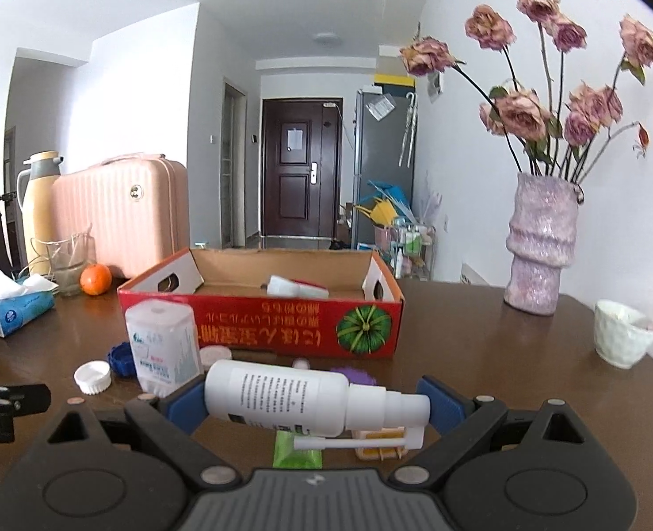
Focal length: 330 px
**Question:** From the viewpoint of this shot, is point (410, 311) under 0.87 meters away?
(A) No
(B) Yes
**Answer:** (B) Yes

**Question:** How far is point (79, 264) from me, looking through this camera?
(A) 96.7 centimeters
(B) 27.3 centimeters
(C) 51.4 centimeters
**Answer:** (C) 51.4 centimeters

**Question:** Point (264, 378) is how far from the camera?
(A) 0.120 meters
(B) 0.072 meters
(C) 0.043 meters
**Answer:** (A) 0.120 meters

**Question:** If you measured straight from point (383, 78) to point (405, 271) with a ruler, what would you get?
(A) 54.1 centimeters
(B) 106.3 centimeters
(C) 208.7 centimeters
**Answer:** (C) 208.7 centimeters

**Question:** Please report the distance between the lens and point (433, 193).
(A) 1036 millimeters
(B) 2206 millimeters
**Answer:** (B) 2206 millimeters

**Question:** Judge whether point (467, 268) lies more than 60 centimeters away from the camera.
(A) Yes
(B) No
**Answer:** (A) Yes

